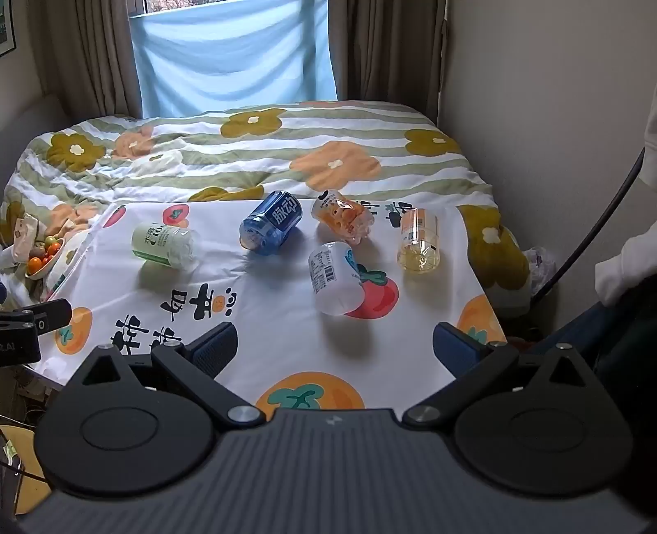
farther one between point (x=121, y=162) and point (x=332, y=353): Point (x=121, y=162).
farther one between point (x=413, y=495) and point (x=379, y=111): Point (x=379, y=111).
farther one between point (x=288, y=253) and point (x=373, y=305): Point (x=288, y=253).
